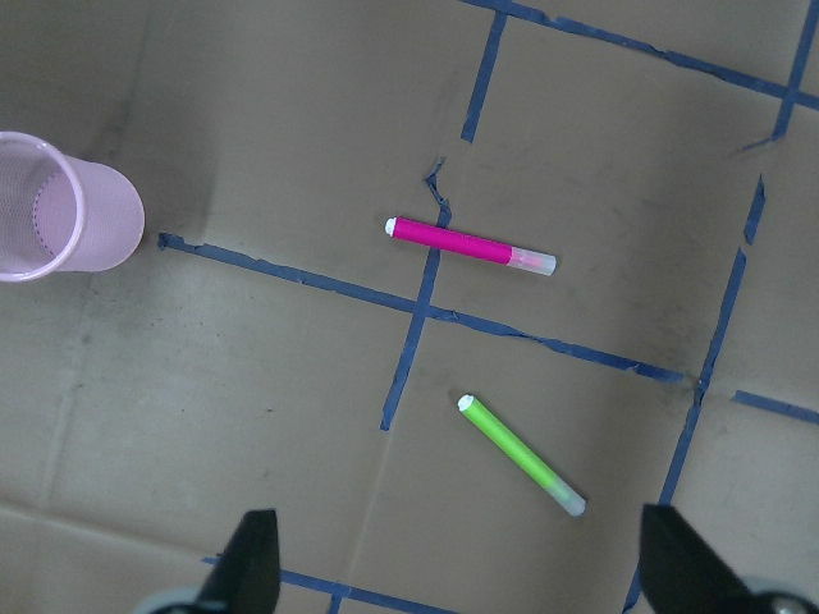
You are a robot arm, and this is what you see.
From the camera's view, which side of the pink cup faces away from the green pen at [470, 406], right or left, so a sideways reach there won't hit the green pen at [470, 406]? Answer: left
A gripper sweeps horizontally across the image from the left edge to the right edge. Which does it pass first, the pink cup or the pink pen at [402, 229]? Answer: the pink cup
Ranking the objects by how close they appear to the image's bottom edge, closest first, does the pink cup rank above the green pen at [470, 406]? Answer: no
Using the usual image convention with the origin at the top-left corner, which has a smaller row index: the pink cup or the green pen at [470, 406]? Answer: the pink cup
